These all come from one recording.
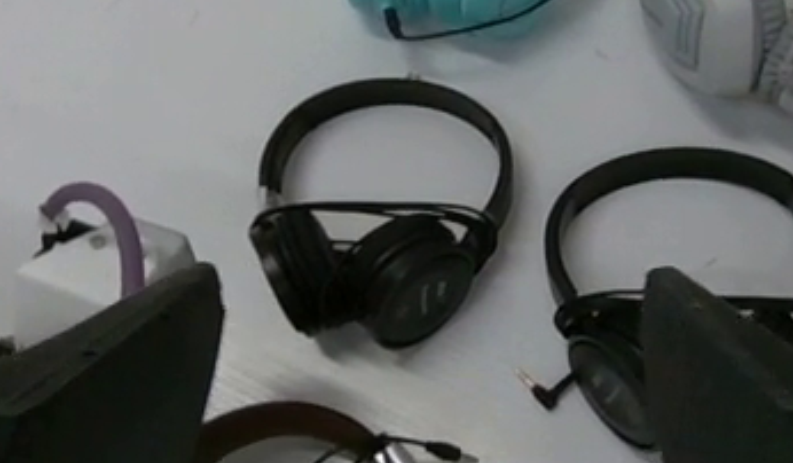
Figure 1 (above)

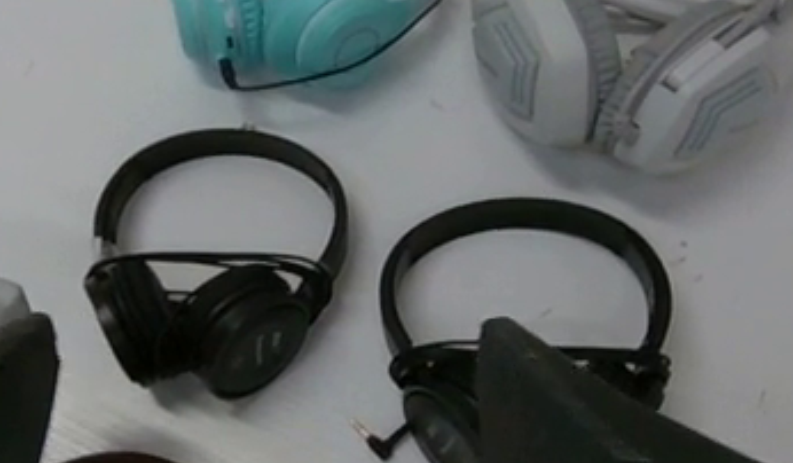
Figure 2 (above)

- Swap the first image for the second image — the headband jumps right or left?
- left
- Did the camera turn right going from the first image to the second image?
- yes
